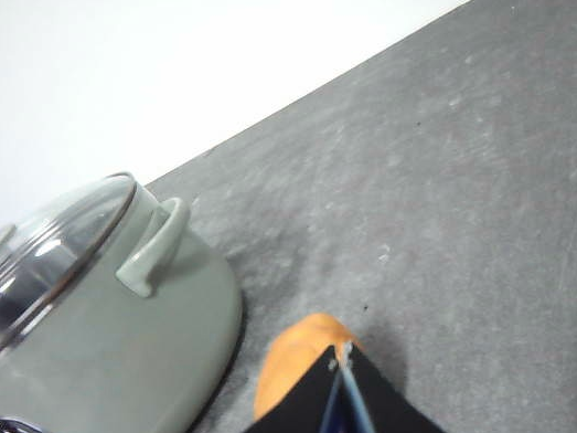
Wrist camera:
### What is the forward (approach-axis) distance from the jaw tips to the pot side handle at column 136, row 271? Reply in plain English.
Projected onto the approach axis, the distance from the fingertips to the pot side handle at column 136, row 271 comes to 16.6 centimetres.

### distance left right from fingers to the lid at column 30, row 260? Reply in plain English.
To line the gripper up with the lid at column 30, row 260, it needs to move 24.1 centimetres to the left.

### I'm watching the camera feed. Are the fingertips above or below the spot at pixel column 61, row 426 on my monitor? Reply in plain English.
In the photo, the fingertips are above the spot at pixel column 61, row 426.

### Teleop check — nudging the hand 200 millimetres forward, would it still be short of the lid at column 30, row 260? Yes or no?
Yes

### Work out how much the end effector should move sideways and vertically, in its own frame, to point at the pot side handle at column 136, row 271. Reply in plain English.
To center the pot side handle at column 136, row 271 on the tool axis, the gripper moves 12.5 centimetres to the left and 4.3 centimetres down.

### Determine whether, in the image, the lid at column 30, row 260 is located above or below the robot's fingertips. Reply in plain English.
In the image, the lid at column 30, row 260 is above the robot's fingertips.

